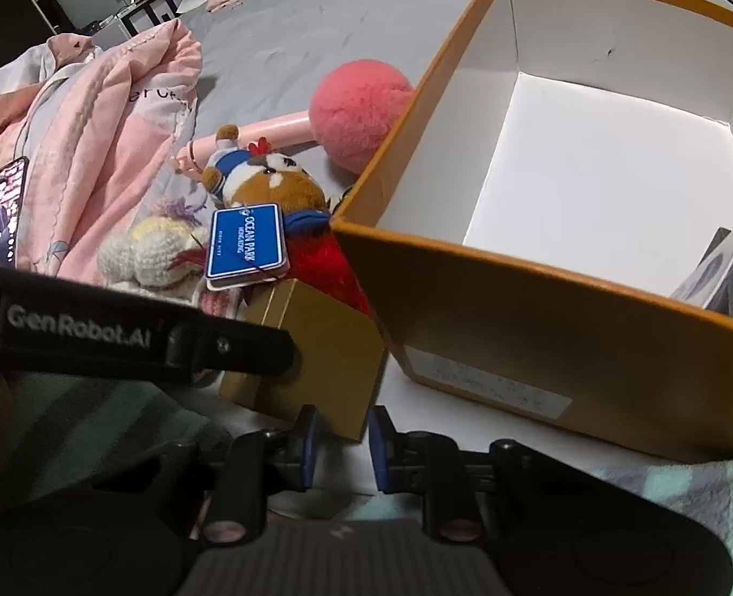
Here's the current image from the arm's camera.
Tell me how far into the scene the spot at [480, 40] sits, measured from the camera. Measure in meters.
0.191

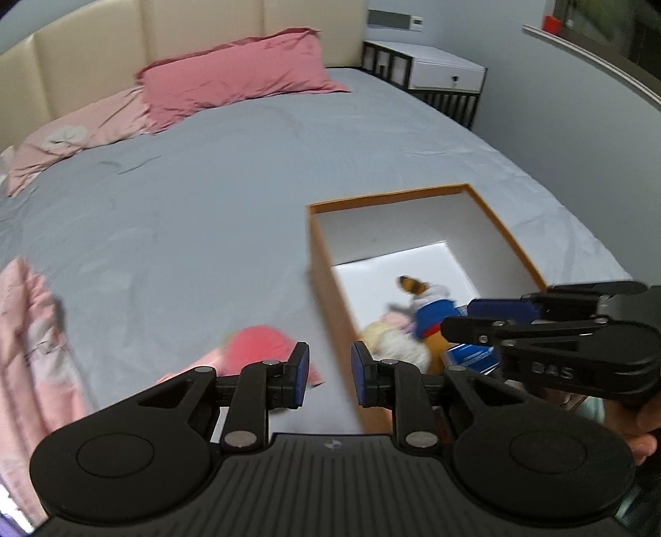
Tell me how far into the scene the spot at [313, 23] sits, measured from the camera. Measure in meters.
0.979

